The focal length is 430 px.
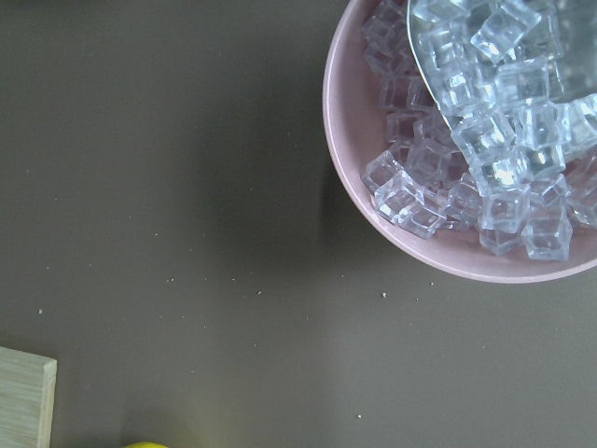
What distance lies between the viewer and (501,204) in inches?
9.80

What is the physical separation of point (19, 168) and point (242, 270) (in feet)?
0.691

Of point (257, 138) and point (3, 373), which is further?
point (3, 373)

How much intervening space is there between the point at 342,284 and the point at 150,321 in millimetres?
163

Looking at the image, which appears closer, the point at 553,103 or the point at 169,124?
the point at 553,103

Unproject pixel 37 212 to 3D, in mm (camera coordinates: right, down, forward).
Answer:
(-223, -9, 366)

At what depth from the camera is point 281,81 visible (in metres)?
0.337

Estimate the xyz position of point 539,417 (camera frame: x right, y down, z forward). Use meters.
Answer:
(0.183, 0.149, 0.328)

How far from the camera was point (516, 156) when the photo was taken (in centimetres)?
23.9

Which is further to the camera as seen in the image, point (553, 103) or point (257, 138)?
point (257, 138)

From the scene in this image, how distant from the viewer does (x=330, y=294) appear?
0.341 meters

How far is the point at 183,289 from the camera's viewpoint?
13.98 inches

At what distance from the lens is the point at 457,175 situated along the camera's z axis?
0.886ft

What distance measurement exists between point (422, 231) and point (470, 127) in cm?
7.0

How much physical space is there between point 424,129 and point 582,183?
0.097m

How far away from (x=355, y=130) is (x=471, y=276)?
0.119 meters

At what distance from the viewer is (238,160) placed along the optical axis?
13.54 inches

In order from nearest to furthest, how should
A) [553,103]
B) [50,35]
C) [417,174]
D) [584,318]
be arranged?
[553,103]
[417,174]
[584,318]
[50,35]

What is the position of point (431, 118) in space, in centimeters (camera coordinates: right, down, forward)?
(8.4, -6.7, 27.5)

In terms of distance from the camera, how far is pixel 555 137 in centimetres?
23.0

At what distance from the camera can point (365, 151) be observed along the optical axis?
0.296 m

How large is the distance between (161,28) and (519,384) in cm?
39.4

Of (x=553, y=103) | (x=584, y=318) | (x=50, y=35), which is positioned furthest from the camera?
(x=50, y=35)
